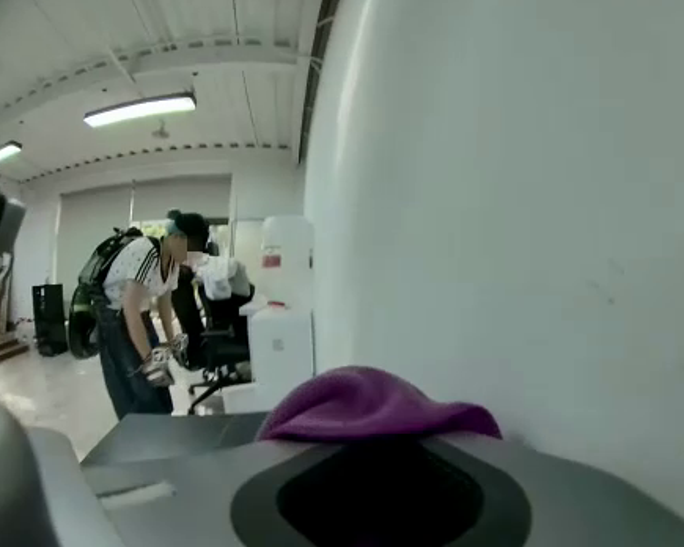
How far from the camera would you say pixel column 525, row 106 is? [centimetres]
Depth: 7.7 cm.
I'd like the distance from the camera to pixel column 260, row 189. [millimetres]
Around 3551 mm.
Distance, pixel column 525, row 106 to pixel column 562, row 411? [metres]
0.134 m
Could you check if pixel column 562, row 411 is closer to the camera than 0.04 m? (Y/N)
N
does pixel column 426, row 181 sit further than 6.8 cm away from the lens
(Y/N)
Y
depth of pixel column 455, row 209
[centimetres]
Roughly 13.0 cm.
